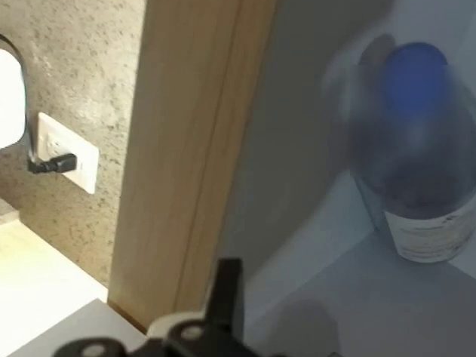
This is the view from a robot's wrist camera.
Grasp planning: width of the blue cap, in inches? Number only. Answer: 1.2
